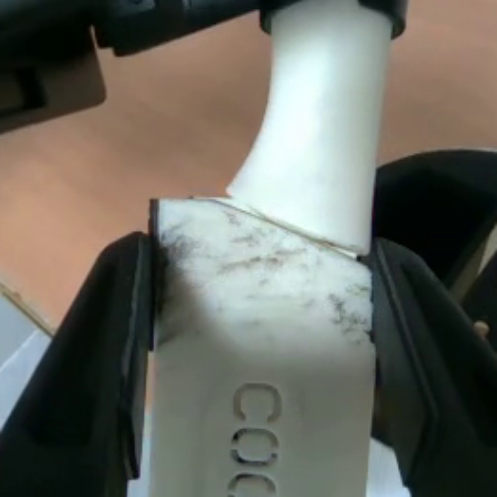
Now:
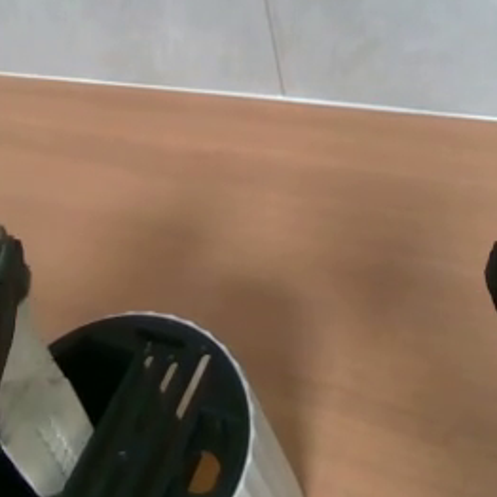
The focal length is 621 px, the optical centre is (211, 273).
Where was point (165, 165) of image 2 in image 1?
[423, 7]
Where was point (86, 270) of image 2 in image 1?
hidden
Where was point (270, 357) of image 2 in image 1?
out of view
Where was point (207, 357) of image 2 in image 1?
out of view
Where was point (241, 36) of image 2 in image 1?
out of view
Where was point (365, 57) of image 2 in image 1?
out of view
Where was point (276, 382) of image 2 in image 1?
out of view
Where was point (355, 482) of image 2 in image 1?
out of view
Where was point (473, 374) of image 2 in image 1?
out of view
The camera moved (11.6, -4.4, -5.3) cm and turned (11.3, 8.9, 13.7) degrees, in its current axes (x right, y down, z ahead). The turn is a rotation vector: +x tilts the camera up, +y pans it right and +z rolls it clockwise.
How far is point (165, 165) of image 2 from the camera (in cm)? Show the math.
Match in image 1: (423, 7)
Lens distortion: small
With the camera's turn undone = (423, 7) rotated by (-11.3, -8.9, -13.7) degrees = (263, 120)
Disparity in x = 263 - 165 = 98 px
Pixels from centre = 263 - 211 = 52 px
Depth = (focal length * move right - pixels from centre * move ahead) / disparity = (621 * 11.6 - 52 * (-5.3)) / 98 = (7203.6 - (-275.6)) / 98 = 7479.2 / 98 = 76.3 cm
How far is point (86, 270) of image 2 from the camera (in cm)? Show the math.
Match in image 1: hidden, so can't triangulate
Depth by eye ~ 68.3 cm
